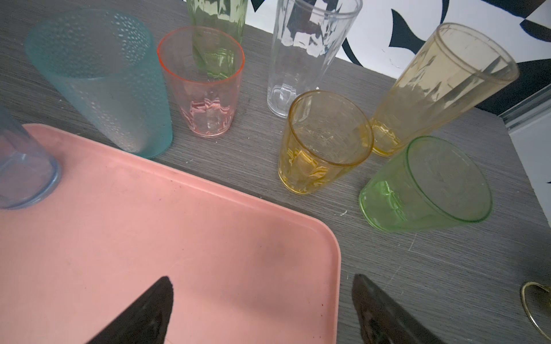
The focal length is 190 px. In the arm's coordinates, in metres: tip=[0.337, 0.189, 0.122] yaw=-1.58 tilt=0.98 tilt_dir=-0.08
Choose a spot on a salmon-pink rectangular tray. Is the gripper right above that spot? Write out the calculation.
Salmon-pink rectangular tray: pixel (133, 221)
Going straight down, the gripper lands at: (248, 286)
Gap right in the image ~ -0.120 m
Gap up in the image ~ 0.054 m
Image right, in the arm's axes = (cos(yaw), sin(yaw)) = (cos(-1.58), sin(-1.58)) = (-0.009, -1.000)
Image up, in the arm's axes = (-sin(yaw), cos(yaw)) = (1.000, -0.009)
Move = gap right * image right + gap up * image up = -0.120 * (-0.009, -1.000) + 0.054 * (1.000, -0.009) = (0.055, 0.120) m
Target = tip + move = (0.337, 0.189) + (0.055, 0.120) = (0.392, 0.309) m
Distance to move = sqrt(0.055**2 + 0.120**2) = 0.132 m
Lined up (within 0.02 m)? 0.132 >= 0.02, so no
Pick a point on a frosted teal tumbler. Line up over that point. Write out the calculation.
Frosted teal tumbler: pixel (90, 49)
Going straight down, the gripper lands at: (248, 286)
Gap right in the image ~ -0.152 m
Gap up in the image ~ 0.173 m
Image right, in the arm's axes = (cos(yaw), sin(yaw)) = (cos(-1.58), sin(-1.58)) = (-0.009, -1.000)
Image up, in the arm's axes = (-sin(yaw), cos(yaw)) = (1.000, -0.009)
Move = gap right * image right + gap up * image up = -0.152 * (-0.009, -1.000) + 0.173 * (1.000, -0.009) = (0.174, 0.150) m
Target = tip + move = (0.337, 0.189) + (0.174, 0.150) = (0.511, 0.339) m
Distance to move = sqrt(0.174**2 + 0.150**2) = 0.230 m
Lined up before moving (within 0.02 m)? 0.230 >= 0.02, so no
